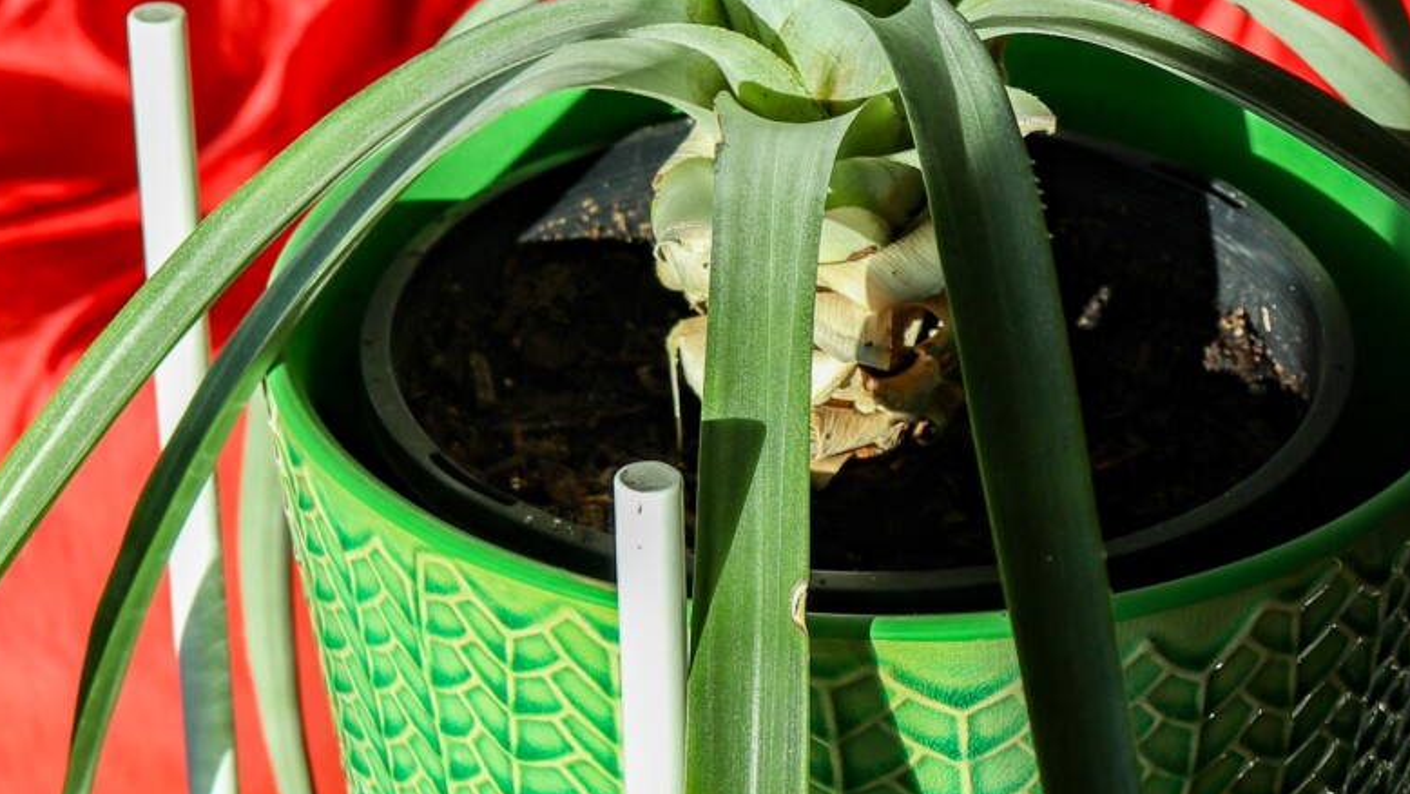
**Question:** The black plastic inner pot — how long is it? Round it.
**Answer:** Approximately 0.20 m.

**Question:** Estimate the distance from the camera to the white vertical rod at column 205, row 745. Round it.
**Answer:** Approximately 1.11 m.

